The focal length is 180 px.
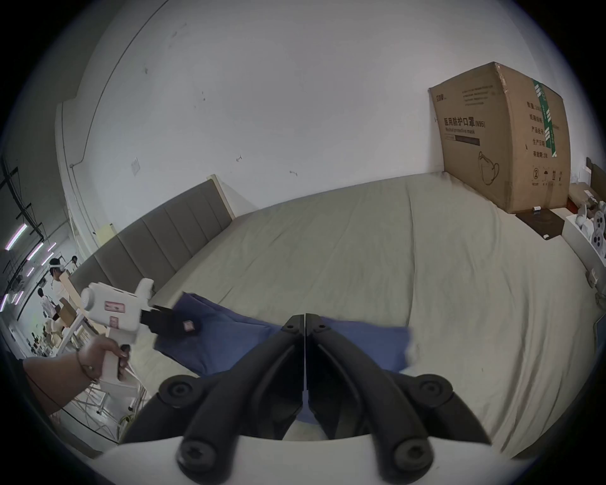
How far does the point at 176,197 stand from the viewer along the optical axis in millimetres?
877

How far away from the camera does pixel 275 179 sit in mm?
1118

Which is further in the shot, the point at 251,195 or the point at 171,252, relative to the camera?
the point at 251,195

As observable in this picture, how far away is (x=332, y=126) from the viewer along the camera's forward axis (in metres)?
0.858

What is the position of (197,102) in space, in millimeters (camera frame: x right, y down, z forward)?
(-772, -1025, 886)

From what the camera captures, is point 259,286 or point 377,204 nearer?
point 259,286

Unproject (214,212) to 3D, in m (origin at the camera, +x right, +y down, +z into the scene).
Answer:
(-0.619, -0.213, 1.146)

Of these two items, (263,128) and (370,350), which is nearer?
(370,350)

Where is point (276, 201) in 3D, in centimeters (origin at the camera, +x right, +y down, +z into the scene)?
(-17.9, -28.4, 120.5)

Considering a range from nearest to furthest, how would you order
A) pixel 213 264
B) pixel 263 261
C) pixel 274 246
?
1. pixel 263 261
2. pixel 274 246
3. pixel 213 264

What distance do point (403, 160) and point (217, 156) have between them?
1229 millimetres

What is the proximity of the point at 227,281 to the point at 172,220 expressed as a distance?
614mm

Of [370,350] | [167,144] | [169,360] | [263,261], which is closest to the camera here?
[370,350]

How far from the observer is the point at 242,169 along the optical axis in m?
1.128

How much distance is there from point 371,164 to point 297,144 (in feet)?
1.481

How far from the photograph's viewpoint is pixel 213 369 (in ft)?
0.838

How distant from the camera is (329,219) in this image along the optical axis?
27.08 inches

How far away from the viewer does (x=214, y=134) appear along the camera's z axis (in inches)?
40.02

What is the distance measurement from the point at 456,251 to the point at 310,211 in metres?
0.635

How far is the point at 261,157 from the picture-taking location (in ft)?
3.462

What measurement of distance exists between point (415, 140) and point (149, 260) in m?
1.548

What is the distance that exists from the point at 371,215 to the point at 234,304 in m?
0.525

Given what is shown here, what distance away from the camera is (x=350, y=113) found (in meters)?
0.793
